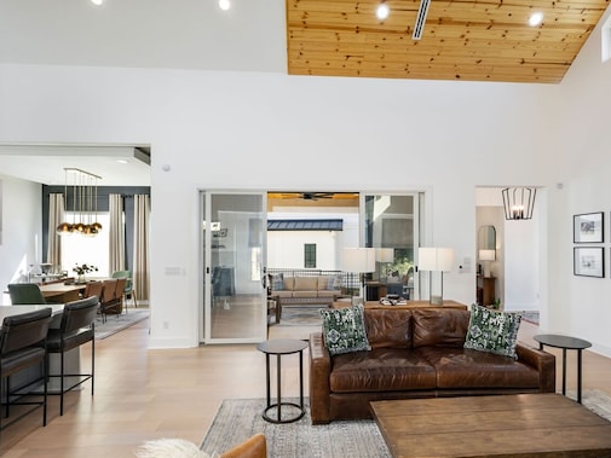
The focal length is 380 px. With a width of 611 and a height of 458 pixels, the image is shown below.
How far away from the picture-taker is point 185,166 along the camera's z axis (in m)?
5.57

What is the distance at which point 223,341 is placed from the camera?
562 cm

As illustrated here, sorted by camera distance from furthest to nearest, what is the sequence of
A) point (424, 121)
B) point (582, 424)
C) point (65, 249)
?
point (65, 249)
point (424, 121)
point (582, 424)

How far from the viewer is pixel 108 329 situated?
22.4 feet

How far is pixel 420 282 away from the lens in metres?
5.65

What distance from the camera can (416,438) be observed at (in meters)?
1.95

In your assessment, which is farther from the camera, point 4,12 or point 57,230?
point 57,230

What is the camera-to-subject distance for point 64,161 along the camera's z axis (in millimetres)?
6982

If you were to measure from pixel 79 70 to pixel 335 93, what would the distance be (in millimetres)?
3566

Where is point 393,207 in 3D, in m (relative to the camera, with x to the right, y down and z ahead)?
(1.37, -0.33, 5.75)

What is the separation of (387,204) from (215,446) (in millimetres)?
4095

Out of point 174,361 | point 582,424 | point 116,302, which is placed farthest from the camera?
point 116,302

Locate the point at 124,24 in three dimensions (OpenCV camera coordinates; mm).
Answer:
(-2276, -2576, 5020)

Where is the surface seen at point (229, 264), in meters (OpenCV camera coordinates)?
(-1.13, 0.54, 5.75)

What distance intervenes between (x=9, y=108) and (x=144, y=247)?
475 centimetres

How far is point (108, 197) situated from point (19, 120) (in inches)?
185

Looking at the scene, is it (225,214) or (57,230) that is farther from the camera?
(57,230)

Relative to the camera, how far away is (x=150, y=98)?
5547 millimetres

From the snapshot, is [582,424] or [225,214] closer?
[582,424]

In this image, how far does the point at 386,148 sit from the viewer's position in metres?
5.60

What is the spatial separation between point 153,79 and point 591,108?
614 cm

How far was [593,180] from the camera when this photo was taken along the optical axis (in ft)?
16.4

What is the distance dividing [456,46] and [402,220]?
2517 mm
